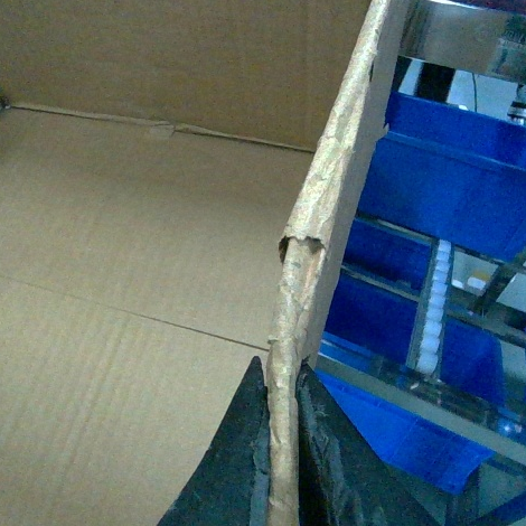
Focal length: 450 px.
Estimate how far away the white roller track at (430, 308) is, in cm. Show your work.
Physical size ≈ 4.2 cm
Opposite edges: (418, 306), (445, 311)
Apparent size = √((445 − 418)² + (311 − 306)²) = 27 px
Depth = focal length × physical size / apparent size = 450 × 4.2 / 27 = 70.0 cm
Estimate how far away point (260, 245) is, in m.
0.294
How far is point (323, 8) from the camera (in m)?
0.223
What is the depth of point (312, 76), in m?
0.260
